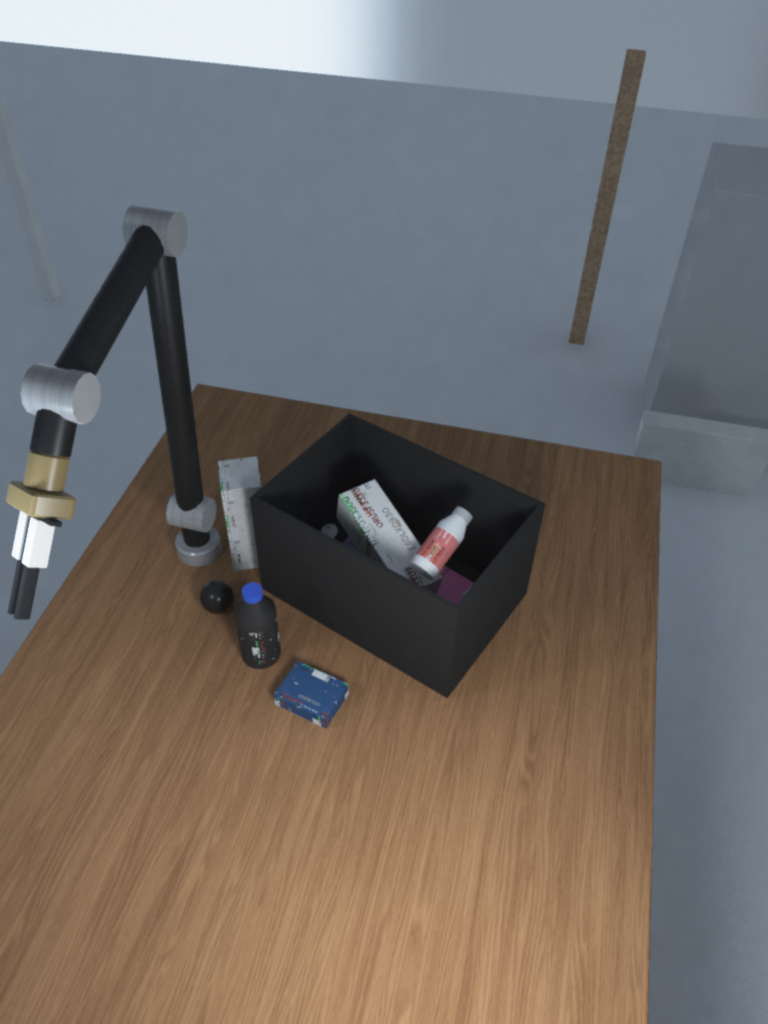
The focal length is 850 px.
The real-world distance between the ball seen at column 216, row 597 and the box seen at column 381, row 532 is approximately 1.0 ft.
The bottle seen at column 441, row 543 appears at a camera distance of 4.2 ft.
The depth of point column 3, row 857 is 3.7 ft.
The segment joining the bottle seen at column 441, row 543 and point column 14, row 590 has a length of 1.9 ft.
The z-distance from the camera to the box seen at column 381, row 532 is 4.4 ft.
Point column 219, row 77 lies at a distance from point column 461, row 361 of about 10.6 ft.
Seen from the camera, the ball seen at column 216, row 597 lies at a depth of 4.6 ft.
